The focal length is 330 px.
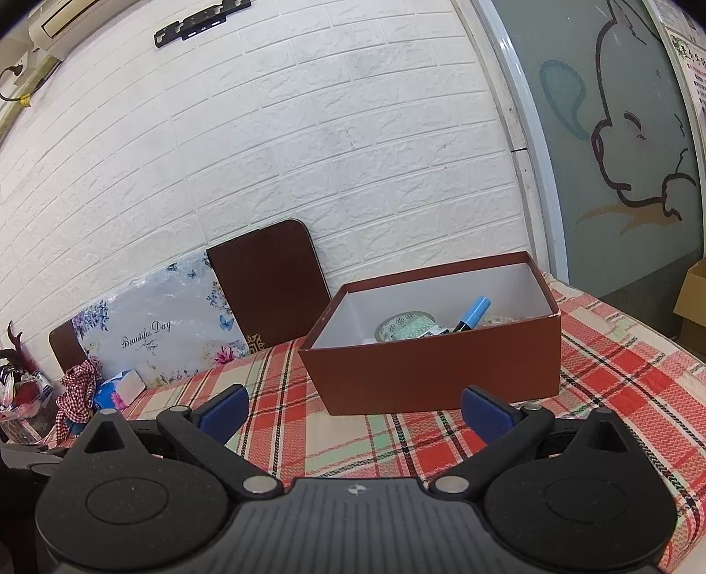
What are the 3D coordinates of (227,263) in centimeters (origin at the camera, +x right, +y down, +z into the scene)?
(-26.5, -9.2, 61.5)

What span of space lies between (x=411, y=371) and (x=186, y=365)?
0.57m

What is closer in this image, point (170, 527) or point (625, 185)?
point (170, 527)

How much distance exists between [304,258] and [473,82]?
1.758 feet

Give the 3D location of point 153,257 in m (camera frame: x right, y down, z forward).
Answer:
(-0.456, -0.115, 0.612)

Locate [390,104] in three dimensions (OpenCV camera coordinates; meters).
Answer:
(0.061, -0.412, 0.566)

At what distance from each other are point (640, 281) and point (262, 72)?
1150 millimetres

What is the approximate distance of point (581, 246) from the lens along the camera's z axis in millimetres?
675

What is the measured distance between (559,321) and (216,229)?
0.62 meters

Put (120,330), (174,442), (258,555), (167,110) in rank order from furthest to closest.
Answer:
(120,330) → (167,110) → (174,442) → (258,555)

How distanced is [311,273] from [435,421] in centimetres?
39.9

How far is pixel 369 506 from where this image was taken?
0.05m

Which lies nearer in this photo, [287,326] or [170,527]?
[170,527]

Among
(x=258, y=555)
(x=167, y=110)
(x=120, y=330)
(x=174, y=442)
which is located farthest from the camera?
(x=120, y=330)

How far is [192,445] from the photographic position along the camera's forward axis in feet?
0.22

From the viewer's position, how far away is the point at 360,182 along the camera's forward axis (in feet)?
2.02

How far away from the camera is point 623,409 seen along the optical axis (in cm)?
22.5

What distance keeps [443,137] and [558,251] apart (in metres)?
0.37

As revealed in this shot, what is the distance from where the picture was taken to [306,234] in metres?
0.61

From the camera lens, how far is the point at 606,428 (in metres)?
0.07

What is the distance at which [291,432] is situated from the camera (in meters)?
0.39

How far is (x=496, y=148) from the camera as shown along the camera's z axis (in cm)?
60.9

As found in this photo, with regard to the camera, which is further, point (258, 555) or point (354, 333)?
point (354, 333)
